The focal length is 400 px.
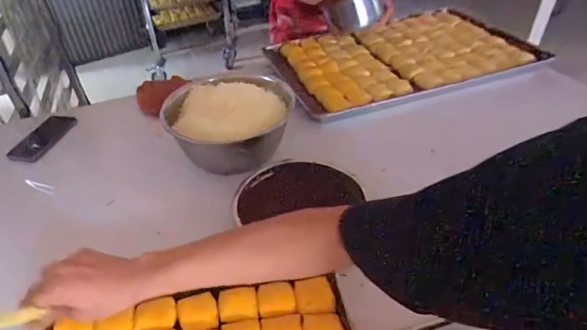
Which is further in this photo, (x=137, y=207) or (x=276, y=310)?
(x=137, y=207)

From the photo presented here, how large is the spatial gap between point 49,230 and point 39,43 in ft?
2.424

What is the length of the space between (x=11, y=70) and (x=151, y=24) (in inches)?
52.31

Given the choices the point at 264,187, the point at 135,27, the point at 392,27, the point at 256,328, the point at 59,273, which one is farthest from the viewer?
the point at 135,27

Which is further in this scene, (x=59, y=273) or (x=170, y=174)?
(x=170, y=174)

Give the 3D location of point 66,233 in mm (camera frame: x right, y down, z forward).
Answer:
(-623, 186, 1014)

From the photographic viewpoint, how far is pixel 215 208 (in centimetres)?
101.4

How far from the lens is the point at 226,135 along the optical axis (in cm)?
68.0

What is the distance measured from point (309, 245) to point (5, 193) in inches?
35.51

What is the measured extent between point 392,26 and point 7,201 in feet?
3.833

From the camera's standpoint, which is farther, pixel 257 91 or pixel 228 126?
pixel 257 91

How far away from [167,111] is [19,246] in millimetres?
635

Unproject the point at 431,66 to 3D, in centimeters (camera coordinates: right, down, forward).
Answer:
(31.9, -23.1, 101.5)

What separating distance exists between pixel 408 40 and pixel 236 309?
0.903 m

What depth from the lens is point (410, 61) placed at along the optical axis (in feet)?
3.471

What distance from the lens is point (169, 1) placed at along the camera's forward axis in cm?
214.5

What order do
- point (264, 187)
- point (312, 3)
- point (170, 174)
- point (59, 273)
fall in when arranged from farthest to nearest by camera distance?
point (312, 3), point (170, 174), point (264, 187), point (59, 273)

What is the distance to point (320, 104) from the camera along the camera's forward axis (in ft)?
3.010

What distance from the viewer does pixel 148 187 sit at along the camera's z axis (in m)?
0.985

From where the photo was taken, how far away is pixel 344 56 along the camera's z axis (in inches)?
42.63

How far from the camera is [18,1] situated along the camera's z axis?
1207 mm

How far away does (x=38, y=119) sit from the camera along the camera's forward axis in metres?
0.979

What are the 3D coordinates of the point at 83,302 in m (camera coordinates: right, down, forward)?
(-0.226, 0.148, 0.396)
